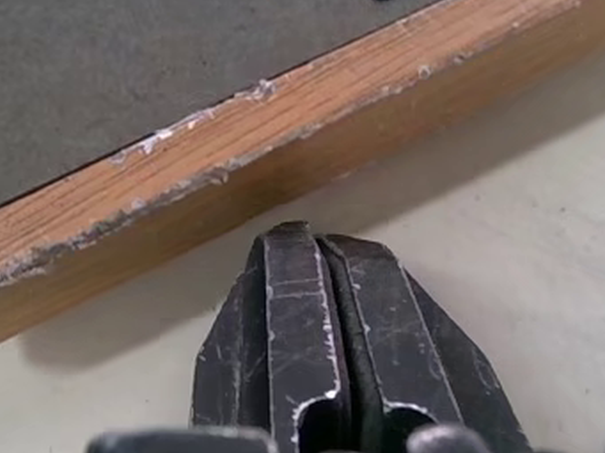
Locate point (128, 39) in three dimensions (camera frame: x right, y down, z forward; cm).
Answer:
(-2.6, -2.8, 10.5)

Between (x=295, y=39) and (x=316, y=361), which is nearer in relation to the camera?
(x=316, y=361)

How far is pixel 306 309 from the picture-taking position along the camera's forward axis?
0.074 m

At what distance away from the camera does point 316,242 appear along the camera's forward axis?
0.294 ft

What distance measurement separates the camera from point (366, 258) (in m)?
0.084

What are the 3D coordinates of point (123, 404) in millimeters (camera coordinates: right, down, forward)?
(-29, 29, 111)

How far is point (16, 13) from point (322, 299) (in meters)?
0.071

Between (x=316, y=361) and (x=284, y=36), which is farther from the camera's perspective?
(x=284, y=36)

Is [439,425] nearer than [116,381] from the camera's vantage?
Yes

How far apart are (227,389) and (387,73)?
0.160 feet

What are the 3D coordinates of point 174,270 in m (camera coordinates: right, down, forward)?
(-0.021, 0.007, 0.112)

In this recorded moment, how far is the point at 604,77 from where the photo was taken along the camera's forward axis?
0.403 ft

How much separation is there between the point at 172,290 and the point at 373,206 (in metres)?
0.035

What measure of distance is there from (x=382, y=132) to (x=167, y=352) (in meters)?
0.049

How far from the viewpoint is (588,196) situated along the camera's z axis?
0.116 metres

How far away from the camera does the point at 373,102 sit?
0.094m

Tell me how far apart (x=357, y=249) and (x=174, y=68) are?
4.0 centimetres

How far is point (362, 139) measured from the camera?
103 millimetres

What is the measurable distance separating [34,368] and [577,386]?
86 millimetres

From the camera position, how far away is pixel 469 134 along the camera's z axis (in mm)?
120

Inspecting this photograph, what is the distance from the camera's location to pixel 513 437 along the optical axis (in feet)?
0.207
